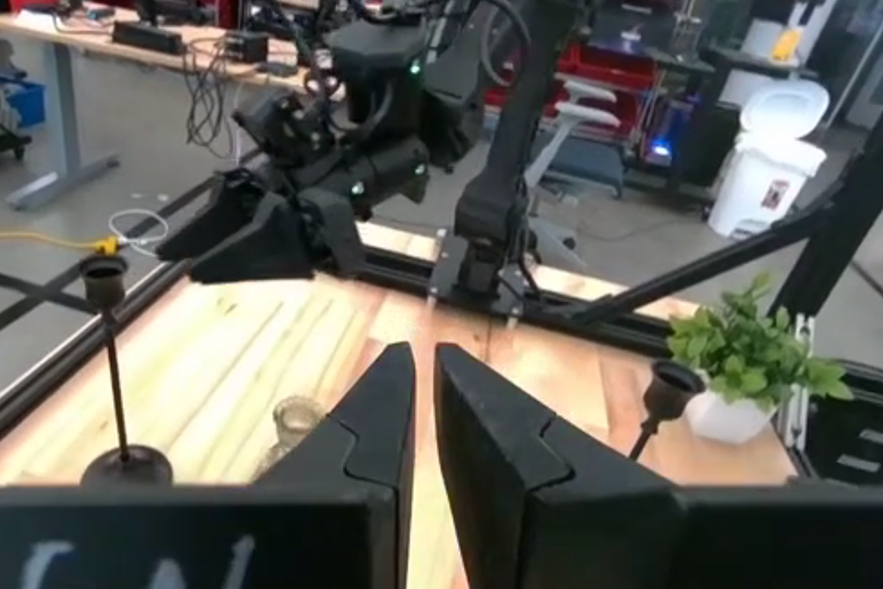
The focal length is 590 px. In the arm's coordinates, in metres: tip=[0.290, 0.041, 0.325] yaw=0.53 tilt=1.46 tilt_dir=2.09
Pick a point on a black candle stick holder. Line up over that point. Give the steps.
Black candle stick holder: pixel (134, 465)
Spot straight below the gripper: below the image
Gap right in the image ≈ -0.155 m
Gap up in the image ≈ 0.260 m
Image right, in the arm's axes = (cos(yaw), sin(yaw)) = (cos(0.53), sin(0.53)) = (0.863, 0.506)
Image up, in the arm's axes = (-sin(yaw), cos(yaw)) = (-0.506, 0.863)
Move = gap right × image right + gap up × image up = -0.155 × (0.863, 0.506) + 0.260 × (-0.506, 0.863) = (-0.265, 0.146) m
Target = tip + move = (0.290, 0.041) + (-0.265, 0.146) = (0.025, 0.187) m
Length of the move = √((-0.265)² + 0.146²) = 0.303 m
Lined up already (within 0.02 m)? 0.303 ≥ 0.02, so no
